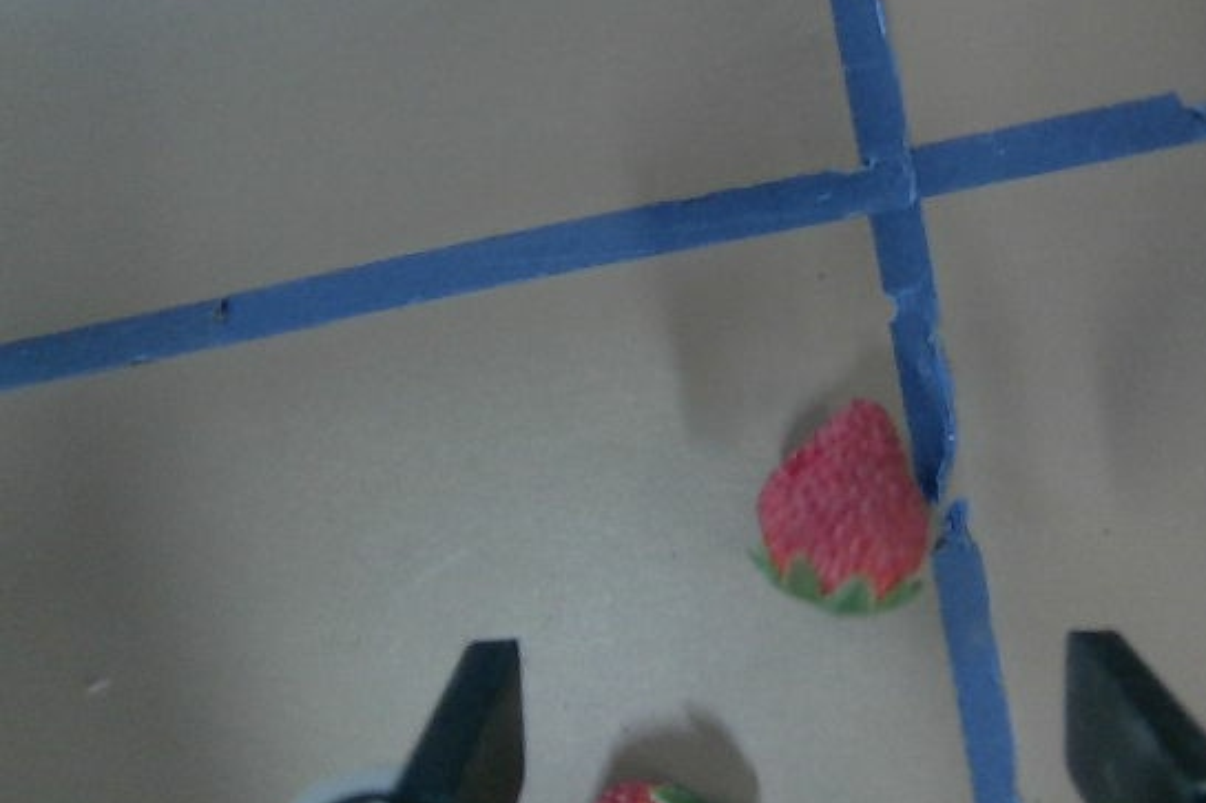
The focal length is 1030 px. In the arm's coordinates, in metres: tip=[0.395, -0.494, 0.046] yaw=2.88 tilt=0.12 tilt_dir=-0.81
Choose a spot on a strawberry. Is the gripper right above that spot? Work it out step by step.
Strawberry: at (844, 514)
Where the gripper would land: (796, 588)
Offset right in the picture ≈ 0.010 m
Offset up in the picture ≈ 0.016 m
Picture right, in the arm's axes = (cos(yaw), sin(yaw)) = (cos(2.88), sin(2.88)) = (-0.966, 0.259)
Picture up, in the arm's axes = (-sin(yaw), cos(yaw)) = (-0.259, -0.966)
Move = offset right × picture right + offset up × picture up = 0.010 × (-0.966, 0.259) + 0.016 × (-0.259, -0.966) = (-0.014, -0.013) m
Goal = tip + move = (0.395, -0.494) + (-0.014, -0.013) = (0.381, -0.507) m
Distance to move = √((-0.014)² + (-0.013)²) = 0.019 m
Lined up (within 0.02 m)? 0.019 < 0.02, so yes
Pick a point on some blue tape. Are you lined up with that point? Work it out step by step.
Blue tape: at (961, 580)
Where the gripper would land: (796, 588)
Offset right in the picture ≈ 0.032 m
Offset up in the picture ≈ 0.000 m
Picture right, in the arm's axes = (cos(yaw), sin(yaw)) = (cos(2.88), sin(2.88)) = (-0.966, 0.259)
Picture up, in the arm's axes = (-sin(yaw), cos(yaw)) = (-0.259, -0.966)
Move = offset right × picture right + offset up × picture up = 0.032 × (-0.966, 0.259) + 0.000 × (-0.259, -0.966) = (-0.031, 0.008) m
Goal = tip + move = (0.395, -0.494) + (-0.031, 0.008) = (0.364, -0.486) m
Distance to move = √((-0.031)² + 0.008²) = 0.032 m
Lined up (within 0.02 m)? 0.032 ≥ 0.02, so no
